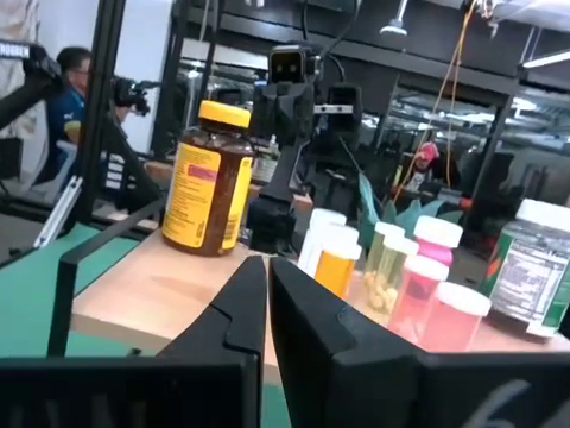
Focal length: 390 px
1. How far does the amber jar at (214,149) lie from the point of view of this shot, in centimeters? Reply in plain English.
From the lens, the amber jar at (214,149) is about 31.7 cm away.
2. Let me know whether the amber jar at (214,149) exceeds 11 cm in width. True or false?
false
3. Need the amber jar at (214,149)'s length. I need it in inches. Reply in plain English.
Measured along its longest side, the amber jar at (214,149) is about 5.1 in.
